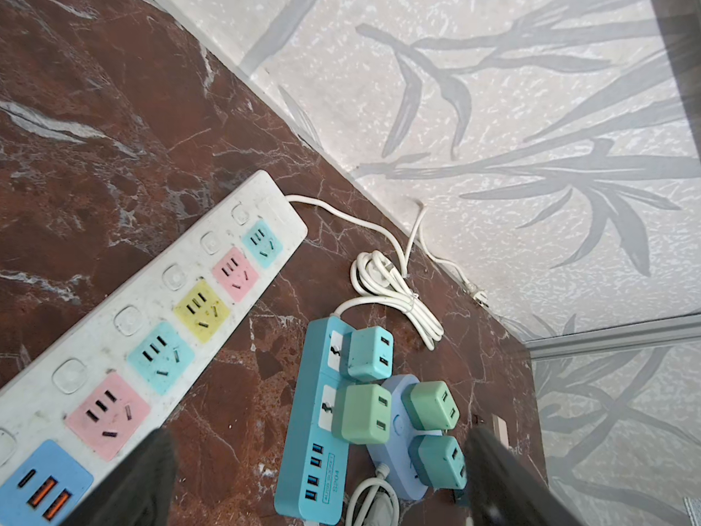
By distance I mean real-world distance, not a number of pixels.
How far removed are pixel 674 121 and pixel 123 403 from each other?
605mm

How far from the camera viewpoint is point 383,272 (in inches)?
18.25

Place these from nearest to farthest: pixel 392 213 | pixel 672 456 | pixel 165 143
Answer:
pixel 165 143 < pixel 392 213 < pixel 672 456

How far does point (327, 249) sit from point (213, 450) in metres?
0.235

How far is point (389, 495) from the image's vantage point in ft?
1.241

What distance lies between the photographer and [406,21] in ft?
1.271

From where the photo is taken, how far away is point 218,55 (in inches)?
15.67

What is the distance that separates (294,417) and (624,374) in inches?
28.69

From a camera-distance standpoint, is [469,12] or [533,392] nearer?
[469,12]

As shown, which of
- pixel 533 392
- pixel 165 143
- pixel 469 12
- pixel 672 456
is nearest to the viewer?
pixel 165 143

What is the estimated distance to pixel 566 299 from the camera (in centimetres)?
75.7

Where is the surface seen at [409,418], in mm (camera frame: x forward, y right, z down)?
(429, 63, 159)

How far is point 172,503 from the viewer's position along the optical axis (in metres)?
0.255

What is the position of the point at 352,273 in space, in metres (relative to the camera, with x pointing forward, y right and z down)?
(0.462, 0.001, 0.011)

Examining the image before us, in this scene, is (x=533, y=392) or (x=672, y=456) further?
(x=533, y=392)

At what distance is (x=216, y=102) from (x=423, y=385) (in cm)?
36.3

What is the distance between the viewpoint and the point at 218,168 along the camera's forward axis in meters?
0.357

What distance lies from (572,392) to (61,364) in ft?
2.947

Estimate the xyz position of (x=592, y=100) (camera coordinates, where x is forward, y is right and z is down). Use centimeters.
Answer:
(43.9, 27.5, -17.6)

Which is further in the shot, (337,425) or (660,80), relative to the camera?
(660,80)

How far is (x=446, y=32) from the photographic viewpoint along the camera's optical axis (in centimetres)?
39.4

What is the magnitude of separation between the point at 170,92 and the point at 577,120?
0.464 metres

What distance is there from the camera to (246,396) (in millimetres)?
318
